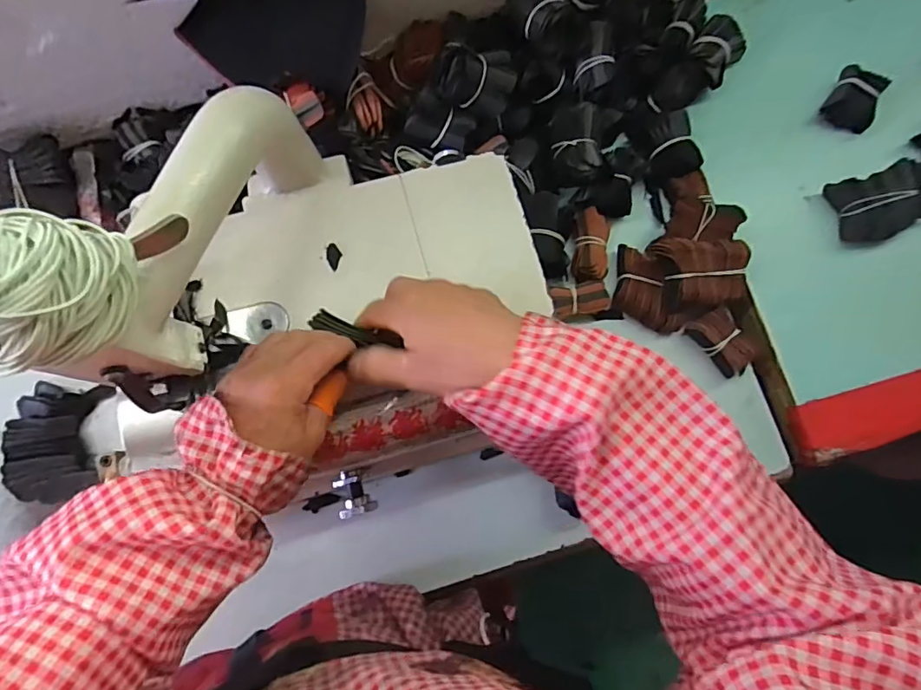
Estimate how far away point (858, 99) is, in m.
0.572
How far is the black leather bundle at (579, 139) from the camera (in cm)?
53.5
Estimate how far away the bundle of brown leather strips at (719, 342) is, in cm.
54.4
